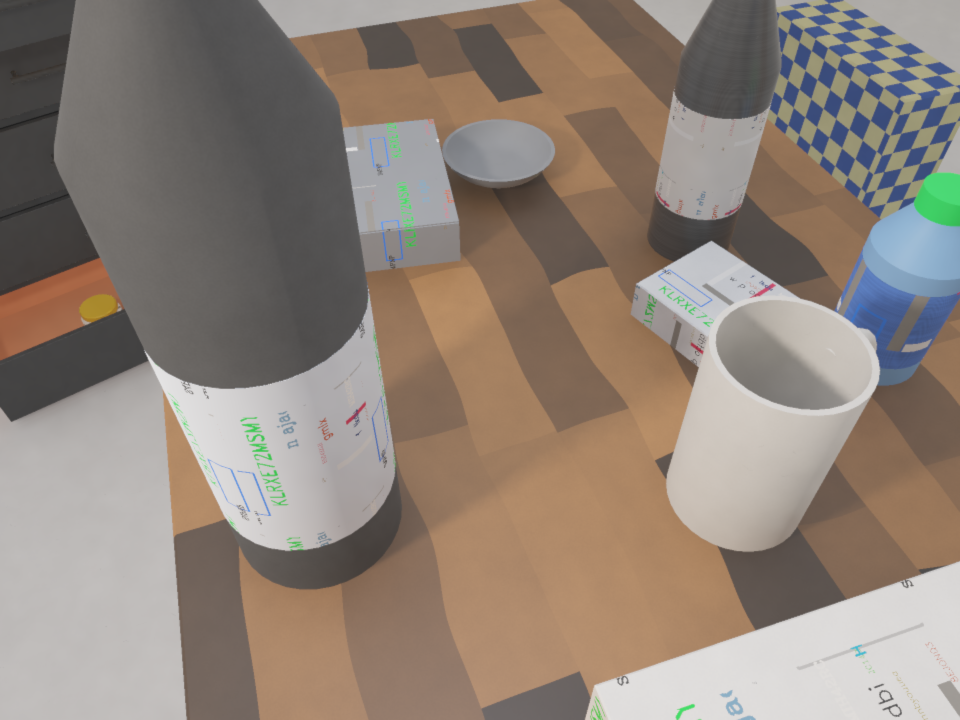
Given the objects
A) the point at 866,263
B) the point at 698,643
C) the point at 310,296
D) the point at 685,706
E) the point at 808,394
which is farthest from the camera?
the point at 866,263

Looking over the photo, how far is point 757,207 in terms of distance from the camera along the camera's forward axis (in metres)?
0.59

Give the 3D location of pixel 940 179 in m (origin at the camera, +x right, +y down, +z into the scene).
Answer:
(0.243, -0.095, 0.406)

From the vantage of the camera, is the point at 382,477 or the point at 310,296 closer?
the point at 310,296

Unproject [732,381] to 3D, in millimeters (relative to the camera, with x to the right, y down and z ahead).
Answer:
(107, 9, 327)

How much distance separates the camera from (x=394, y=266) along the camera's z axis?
0.55 m

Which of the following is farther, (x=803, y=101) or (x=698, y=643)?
(x=803, y=101)

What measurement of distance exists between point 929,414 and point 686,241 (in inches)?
7.33

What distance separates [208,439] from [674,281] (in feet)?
1.03

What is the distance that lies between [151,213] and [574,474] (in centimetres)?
28.0

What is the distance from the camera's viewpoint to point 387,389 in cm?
47.4

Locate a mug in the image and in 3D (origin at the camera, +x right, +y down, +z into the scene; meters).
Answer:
(756,442), at (0.120, 0.036, 0.335)

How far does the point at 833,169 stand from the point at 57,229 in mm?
1567

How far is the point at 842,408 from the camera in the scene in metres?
0.32

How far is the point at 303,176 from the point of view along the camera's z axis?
0.750 feet

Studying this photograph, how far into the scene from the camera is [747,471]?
0.35 m

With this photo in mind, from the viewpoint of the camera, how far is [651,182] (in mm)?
619

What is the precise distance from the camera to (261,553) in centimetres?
36.6
